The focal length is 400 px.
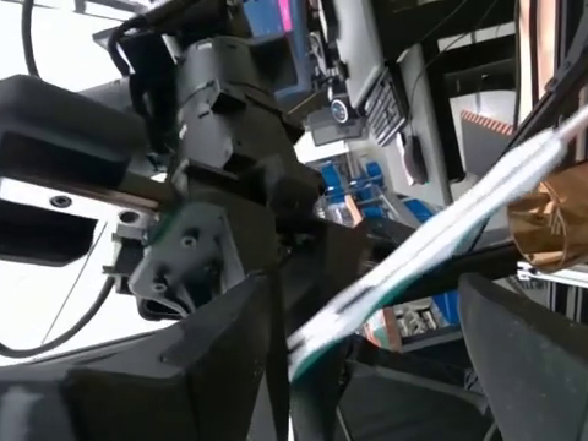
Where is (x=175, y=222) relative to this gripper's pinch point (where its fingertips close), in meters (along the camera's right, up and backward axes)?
(-0.056, 0.019, -0.018)

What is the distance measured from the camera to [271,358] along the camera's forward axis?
118 millimetres

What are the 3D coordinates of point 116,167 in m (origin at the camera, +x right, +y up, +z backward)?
(-0.052, 0.016, -0.122)

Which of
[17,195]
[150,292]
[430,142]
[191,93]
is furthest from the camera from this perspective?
[430,142]

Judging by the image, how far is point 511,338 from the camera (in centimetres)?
7.6

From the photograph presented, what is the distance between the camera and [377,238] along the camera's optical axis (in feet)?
0.58

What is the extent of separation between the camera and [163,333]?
71mm

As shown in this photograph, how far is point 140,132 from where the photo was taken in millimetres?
124

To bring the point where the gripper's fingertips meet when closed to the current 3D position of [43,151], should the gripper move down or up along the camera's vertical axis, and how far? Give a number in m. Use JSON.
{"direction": "up", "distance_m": 0.038}

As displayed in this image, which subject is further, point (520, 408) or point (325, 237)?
point (325, 237)

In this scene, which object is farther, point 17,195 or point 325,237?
point 325,237

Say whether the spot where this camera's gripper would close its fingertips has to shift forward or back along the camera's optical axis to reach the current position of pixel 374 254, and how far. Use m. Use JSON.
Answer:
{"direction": "forward", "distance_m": 0.068}

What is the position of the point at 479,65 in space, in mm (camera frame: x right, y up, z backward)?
(346, 289, -709)

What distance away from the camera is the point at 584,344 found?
0.06 meters

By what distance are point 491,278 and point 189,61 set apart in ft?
1.42

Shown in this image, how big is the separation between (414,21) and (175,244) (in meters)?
0.71

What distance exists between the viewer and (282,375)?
122 mm

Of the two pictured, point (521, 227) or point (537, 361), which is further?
point (521, 227)

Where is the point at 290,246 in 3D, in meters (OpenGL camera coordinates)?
(-0.001, -0.011, -0.160)

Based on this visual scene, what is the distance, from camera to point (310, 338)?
0.407ft

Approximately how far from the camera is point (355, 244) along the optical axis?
16.6cm

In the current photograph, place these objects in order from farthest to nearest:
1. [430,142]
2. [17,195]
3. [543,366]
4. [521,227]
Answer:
[430,142] → [521,227] → [17,195] → [543,366]

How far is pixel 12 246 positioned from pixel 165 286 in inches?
1.86

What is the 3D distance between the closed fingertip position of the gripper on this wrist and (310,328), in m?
0.03

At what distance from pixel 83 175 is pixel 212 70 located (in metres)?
0.09

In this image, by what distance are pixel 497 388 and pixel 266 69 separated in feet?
0.66

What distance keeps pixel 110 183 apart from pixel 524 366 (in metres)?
0.12
